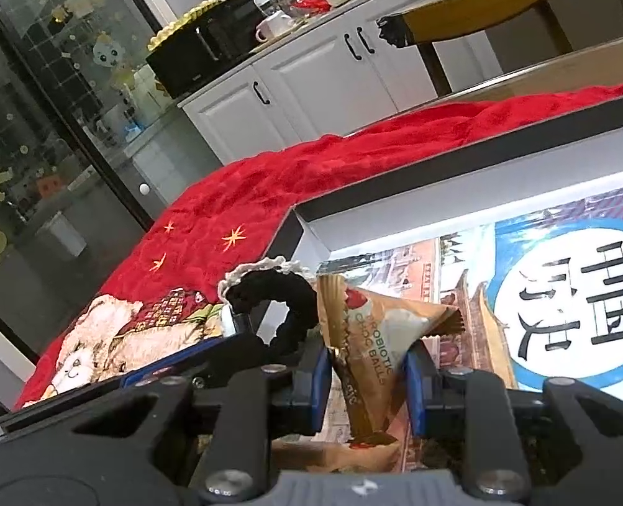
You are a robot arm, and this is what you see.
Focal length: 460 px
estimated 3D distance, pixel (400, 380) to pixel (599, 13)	1.253 meters
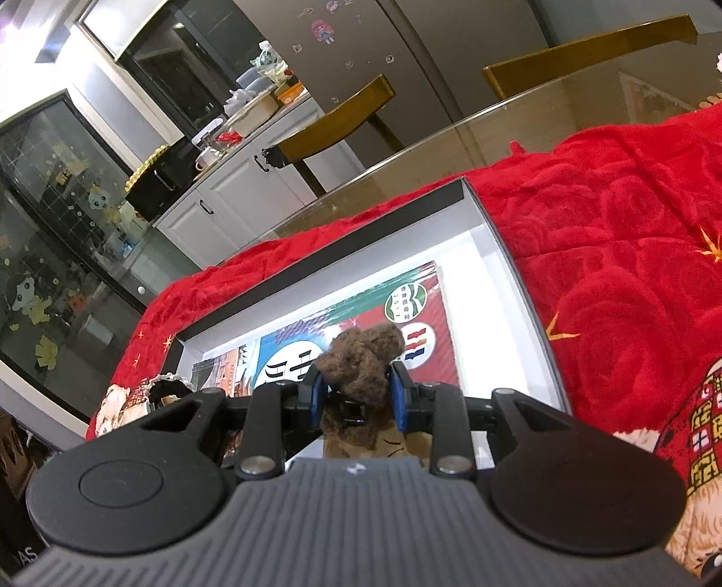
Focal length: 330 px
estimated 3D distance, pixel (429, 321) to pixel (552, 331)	0.071 meters
